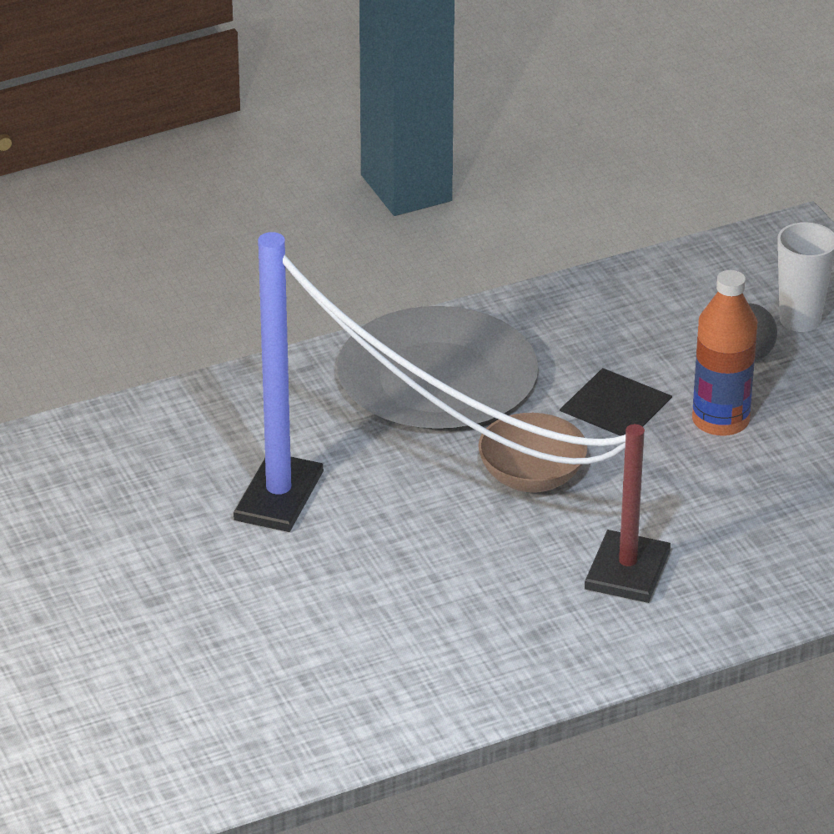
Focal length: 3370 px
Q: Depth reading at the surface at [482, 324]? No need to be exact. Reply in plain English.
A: Estimated at 3.8 m.
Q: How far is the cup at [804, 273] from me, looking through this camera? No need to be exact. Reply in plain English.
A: 3.8 m, roughly.
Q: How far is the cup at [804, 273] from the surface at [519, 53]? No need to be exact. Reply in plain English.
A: The distance is about 2.1 m.
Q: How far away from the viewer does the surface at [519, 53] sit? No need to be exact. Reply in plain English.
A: Depth: 5.8 m.
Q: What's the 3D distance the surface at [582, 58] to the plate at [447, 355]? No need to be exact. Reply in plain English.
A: They're about 2.1 m apart.
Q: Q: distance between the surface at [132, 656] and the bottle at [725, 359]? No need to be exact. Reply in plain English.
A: ~0.7 m
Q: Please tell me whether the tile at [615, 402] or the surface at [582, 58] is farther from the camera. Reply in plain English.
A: It's the surface at [582, 58].
